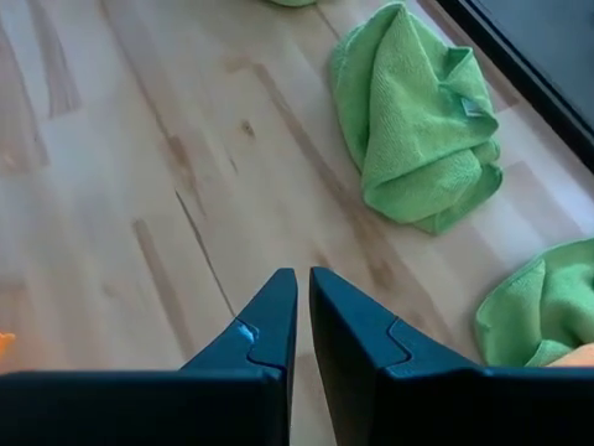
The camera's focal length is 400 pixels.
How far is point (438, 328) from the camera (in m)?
0.310
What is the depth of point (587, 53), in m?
1.665
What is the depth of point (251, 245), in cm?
32.8
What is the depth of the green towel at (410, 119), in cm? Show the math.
Real size: about 13.2 cm
Edge pixels: (345, 140), (487, 95)
Apparent size = sqrt((487 - 345)^2 + (140 - 95)^2) = 149 px
Depth = focal length * real size / apparent size = 400 * 13.2 / 149 = 35.4 cm
